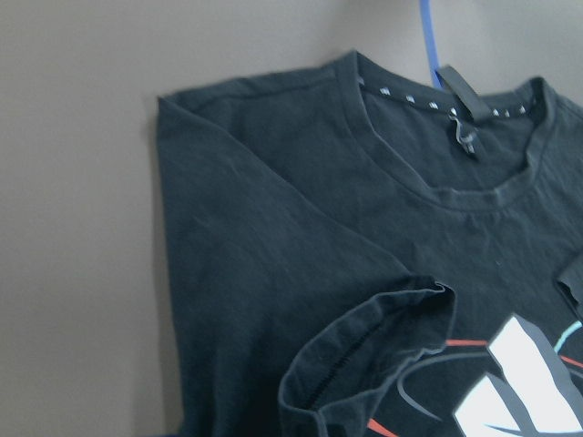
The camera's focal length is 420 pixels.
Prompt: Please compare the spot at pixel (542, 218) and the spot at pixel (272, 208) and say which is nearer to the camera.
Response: the spot at pixel (272, 208)

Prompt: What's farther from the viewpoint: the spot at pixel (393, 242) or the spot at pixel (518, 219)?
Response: the spot at pixel (518, 219)

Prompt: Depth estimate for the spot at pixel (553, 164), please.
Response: 13.8 inches

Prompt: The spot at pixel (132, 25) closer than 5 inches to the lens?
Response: no

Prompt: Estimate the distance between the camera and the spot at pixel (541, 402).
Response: 10.9 inches

